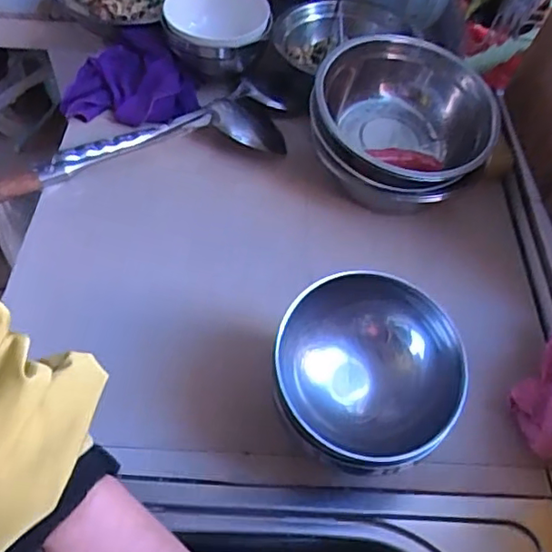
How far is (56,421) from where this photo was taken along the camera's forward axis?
0.920ft

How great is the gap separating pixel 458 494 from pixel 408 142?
15.09 inches

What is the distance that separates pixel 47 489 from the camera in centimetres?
27.0

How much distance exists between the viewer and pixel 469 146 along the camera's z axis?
60.6 centimetres

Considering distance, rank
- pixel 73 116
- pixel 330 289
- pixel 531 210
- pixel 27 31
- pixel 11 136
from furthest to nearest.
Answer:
1. pixel 11 136
2. pixel 27 31
3. pixel 73 116
4. pixel 531 210
5. pixel 330 289

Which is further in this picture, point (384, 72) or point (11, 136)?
point (11, 136)

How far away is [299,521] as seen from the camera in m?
0.454

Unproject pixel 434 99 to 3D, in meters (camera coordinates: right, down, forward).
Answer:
(0.172, -0.192, 0.634)

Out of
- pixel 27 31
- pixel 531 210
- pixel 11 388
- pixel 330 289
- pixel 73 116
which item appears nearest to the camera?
pixel 11 388

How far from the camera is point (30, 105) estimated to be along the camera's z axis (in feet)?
3.709

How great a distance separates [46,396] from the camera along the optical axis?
28.2cm

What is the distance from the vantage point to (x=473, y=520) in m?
0.454

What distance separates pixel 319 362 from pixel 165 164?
330mm

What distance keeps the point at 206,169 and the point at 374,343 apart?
1.020 feet

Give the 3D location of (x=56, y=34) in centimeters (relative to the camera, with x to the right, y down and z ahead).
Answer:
(-32.1, -35.4, 85.5)

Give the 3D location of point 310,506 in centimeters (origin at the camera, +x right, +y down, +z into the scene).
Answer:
(2.7, 18.0, 45.6)

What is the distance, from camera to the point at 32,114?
1144 mm

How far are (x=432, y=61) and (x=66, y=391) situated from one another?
0.530 meters

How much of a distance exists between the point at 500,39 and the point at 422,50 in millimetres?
141

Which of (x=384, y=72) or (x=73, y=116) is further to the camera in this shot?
(x=73, y=116)

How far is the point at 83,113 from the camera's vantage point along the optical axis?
0.723 metres

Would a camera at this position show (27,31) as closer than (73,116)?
No

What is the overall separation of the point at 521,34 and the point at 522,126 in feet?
0.371
